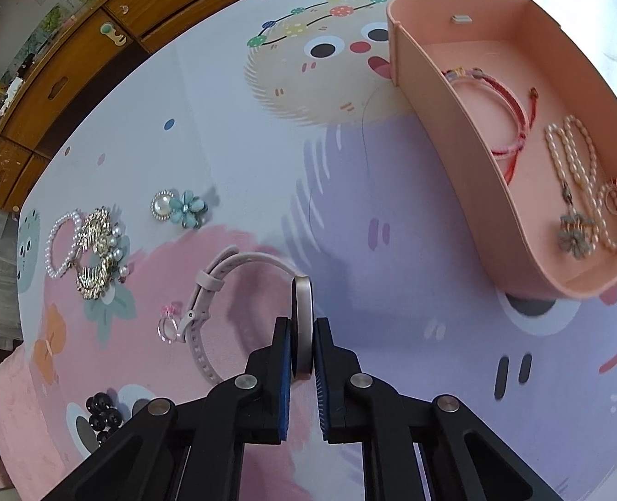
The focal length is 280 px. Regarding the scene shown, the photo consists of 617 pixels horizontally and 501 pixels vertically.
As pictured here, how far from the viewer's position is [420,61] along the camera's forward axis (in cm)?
10.4

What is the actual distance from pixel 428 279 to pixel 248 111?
143mm

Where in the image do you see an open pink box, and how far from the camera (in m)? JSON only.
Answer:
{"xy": [434, 95], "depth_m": 0.107}

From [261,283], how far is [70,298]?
18.6 centimetres

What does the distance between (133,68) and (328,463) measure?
936 millimetres

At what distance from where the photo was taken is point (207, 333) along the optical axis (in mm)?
140

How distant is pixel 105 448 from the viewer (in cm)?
4.0

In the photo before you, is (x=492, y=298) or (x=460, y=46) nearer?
(x=492, y=298)

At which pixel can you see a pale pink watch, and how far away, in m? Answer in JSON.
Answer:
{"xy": [214, 278], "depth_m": 0.131}

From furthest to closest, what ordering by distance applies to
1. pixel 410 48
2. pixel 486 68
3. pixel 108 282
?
pixel 108 282, pixel 486 68, pixel 410 48

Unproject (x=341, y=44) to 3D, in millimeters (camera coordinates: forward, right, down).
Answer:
(158, 24, -143)

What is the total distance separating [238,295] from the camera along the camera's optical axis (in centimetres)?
13.9

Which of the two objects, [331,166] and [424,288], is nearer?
[424,288]

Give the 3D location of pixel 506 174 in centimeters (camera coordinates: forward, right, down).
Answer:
(12.0, 10.5, -4.1)

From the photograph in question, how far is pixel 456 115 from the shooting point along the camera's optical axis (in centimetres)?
9.6

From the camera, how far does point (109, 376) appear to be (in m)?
0.153

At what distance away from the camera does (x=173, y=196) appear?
163mm

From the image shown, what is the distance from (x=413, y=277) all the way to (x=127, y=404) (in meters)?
0.197

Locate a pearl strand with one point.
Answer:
(581, 159)

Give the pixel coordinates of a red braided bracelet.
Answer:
(512, 118)

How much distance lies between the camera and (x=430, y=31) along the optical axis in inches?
5.03
